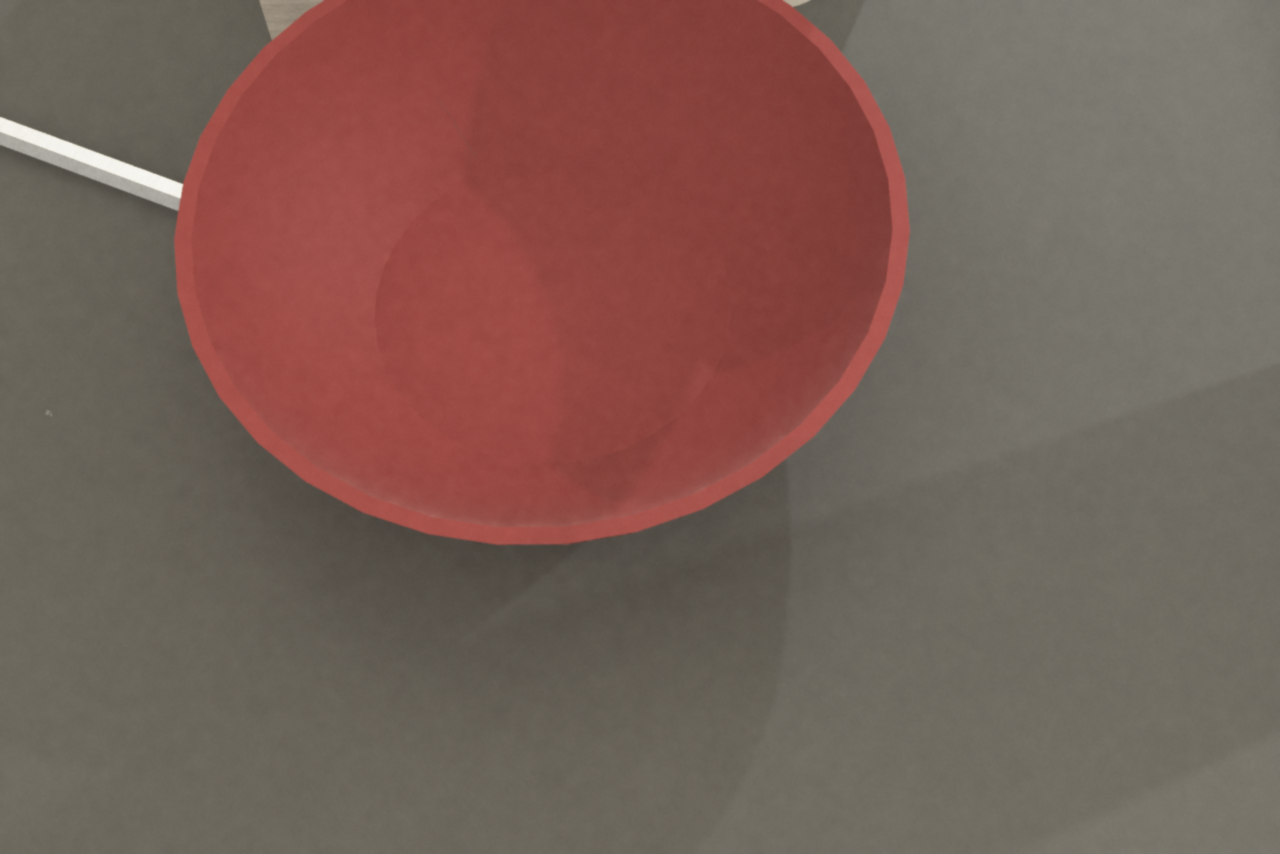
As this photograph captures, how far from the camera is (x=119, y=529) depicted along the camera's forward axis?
0.315m

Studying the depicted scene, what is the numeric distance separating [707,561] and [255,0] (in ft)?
0.536

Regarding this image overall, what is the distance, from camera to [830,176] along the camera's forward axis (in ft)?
1.052

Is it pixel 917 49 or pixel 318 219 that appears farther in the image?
pixel 917 49

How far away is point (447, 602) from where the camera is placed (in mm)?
307

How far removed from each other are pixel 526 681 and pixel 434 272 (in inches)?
3.33

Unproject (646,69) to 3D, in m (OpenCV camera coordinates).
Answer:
(0.001, -0.071, 0.341)

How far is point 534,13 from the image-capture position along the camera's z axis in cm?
33.9

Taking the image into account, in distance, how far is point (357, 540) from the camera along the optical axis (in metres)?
0.313

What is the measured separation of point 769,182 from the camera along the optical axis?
0.332m

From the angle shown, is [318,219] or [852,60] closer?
[318,219]

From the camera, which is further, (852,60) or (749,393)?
(852,60)

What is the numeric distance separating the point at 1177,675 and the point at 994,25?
0.146 metres

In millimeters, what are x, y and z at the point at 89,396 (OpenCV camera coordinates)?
(-105, -6, 328)

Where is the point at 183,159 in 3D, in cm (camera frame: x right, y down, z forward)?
(-9.4, -5.5, 35.4)

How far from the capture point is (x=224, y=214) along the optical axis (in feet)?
1.025

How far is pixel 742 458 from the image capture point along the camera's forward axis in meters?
0.292

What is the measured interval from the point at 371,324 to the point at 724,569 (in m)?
0.083

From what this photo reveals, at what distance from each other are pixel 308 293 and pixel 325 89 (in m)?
0.040

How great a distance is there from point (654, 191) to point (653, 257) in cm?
1.6

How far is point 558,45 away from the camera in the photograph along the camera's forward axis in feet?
1.123
